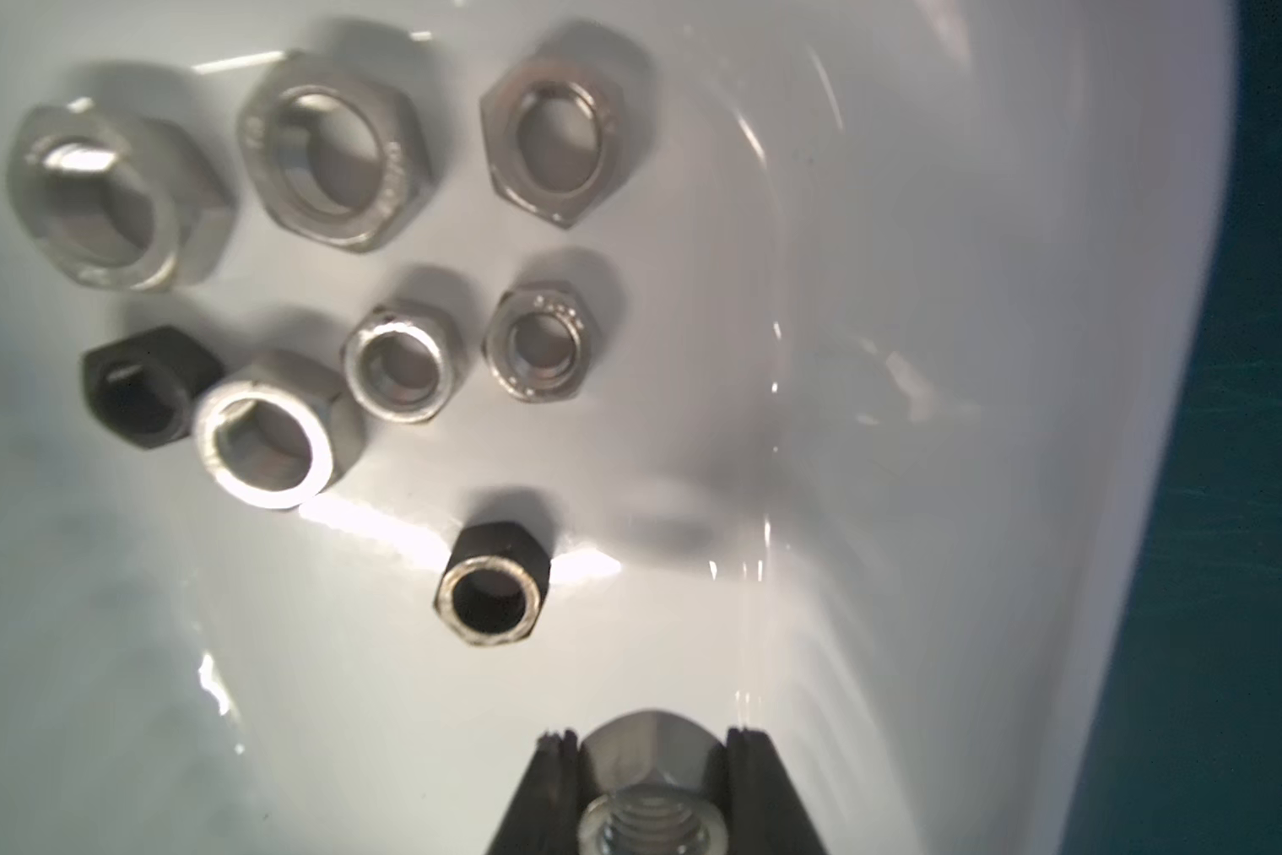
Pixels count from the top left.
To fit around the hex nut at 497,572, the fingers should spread 0.02 metres.
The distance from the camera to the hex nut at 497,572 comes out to 0.11 metres.
